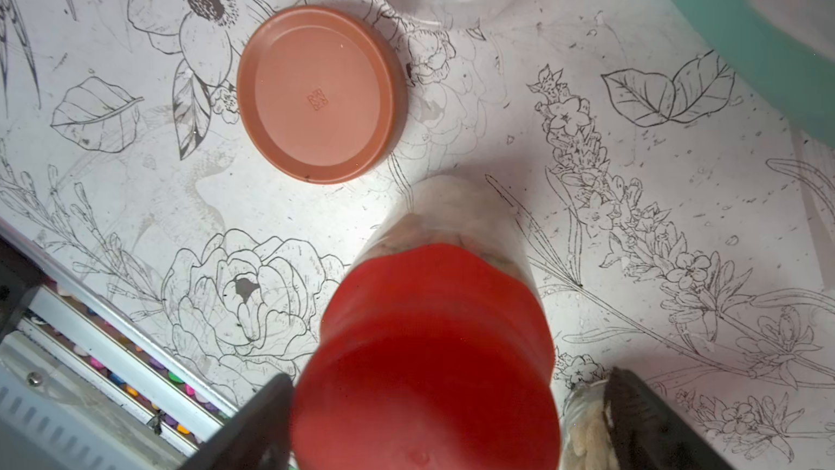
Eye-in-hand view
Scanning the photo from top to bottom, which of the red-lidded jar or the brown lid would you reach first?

The brown lid.

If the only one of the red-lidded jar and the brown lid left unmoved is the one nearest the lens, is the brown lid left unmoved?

No.

